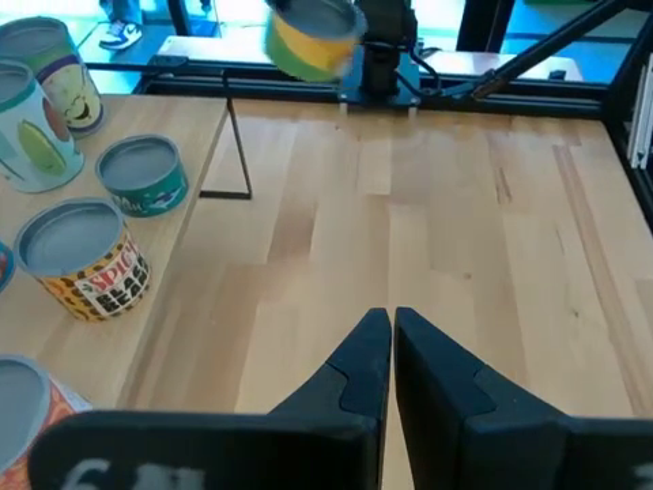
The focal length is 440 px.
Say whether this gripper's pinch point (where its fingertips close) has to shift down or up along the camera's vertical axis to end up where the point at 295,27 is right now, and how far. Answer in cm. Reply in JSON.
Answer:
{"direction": "up", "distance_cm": 15.9}

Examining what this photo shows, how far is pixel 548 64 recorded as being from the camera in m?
0.74

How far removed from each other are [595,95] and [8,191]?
2.574 feet

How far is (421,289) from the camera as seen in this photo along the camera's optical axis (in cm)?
49.0

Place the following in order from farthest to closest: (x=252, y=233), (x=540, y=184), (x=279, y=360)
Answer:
(x=540, y=184)
(x=252, y=233)
(x=279, y=360)

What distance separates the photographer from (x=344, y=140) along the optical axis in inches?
25.53

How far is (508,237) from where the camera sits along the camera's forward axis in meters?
0.53

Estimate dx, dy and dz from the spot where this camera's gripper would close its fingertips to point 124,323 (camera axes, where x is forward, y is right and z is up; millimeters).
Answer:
(201, -155, -34)

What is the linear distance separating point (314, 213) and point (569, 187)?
34.7cm

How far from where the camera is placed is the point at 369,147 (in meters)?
0.64

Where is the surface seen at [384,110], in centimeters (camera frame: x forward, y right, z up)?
(69.1, 9.1, 21.1)

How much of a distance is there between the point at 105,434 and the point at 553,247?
56.7cm

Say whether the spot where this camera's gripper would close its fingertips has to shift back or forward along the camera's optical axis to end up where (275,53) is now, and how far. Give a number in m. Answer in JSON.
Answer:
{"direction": "forward", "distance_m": 0.192}

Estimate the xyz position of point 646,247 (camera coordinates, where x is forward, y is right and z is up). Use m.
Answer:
(0.519, 0.394, -0.002)

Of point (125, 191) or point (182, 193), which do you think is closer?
point (125, 191)

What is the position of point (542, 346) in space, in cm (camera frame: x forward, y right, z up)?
(44.4, 22.4, -10.5)

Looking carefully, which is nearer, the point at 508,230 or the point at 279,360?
the point at 279,360

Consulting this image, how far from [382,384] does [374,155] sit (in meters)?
0.58

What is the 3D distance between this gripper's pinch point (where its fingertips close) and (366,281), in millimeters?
393

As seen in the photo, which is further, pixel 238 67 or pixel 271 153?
pixel 238 67

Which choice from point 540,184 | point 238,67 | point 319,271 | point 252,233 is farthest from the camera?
point 238,67

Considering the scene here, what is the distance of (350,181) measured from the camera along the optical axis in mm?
596

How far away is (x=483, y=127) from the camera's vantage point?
66.3cm

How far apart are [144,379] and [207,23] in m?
2.54

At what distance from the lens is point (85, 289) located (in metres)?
0.28

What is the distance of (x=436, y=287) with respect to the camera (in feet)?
1.61

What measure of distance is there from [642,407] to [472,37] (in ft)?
2.97
